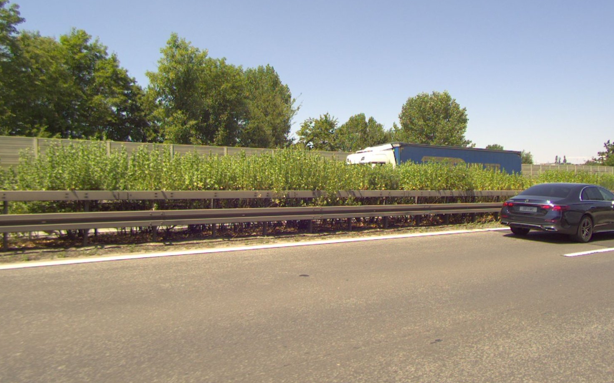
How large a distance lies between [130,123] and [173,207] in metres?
30.1

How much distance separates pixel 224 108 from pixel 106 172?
27.4m

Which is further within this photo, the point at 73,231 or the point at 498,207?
the point at 498,207

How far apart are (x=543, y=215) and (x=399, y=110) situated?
48428 mm

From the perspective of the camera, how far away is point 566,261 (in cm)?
751

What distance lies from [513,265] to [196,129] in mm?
30612

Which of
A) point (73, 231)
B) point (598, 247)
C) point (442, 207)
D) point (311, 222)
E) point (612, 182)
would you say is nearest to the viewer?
point (73, 231)

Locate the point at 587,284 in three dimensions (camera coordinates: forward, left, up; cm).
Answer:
(597, -399, -127)

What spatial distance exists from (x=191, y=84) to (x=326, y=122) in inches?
614

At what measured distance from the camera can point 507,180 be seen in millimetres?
15595

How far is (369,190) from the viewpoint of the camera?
1190cm

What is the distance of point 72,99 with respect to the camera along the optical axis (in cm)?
3224

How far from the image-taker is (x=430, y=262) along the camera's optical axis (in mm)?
7288

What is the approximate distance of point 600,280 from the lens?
617 cm

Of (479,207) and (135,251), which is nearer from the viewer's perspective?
(135,251)

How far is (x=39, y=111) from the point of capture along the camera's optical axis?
3009cm

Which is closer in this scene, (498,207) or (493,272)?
(493,272)

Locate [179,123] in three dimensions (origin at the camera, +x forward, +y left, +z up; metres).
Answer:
(32.66, 10.23, 5.27)

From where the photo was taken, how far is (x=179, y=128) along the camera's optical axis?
32.8 meters

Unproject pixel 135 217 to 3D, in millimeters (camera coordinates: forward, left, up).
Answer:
(8445, 3539, -508)

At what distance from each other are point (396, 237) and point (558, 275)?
4154 millimetres

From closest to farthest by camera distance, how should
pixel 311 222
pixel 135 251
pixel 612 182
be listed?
pixel 135 251, pixel 311 222, pixel 612 182

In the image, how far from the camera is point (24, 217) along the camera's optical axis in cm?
737
